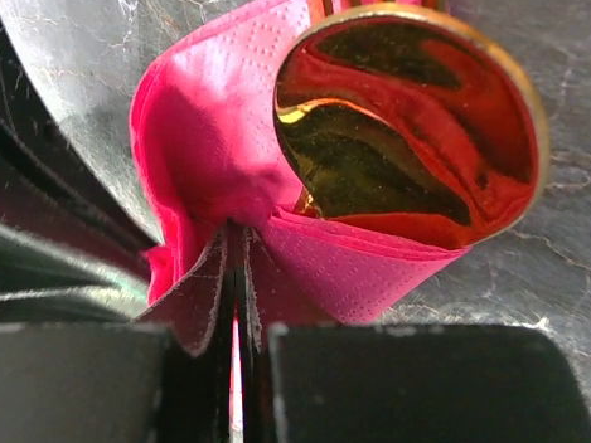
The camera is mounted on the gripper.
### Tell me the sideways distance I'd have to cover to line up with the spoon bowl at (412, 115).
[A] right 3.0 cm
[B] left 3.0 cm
[A] right 3.0 cm

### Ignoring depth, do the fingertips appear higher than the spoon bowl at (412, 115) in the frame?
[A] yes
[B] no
[B] no

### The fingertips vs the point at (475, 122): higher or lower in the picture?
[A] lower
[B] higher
[A] lower

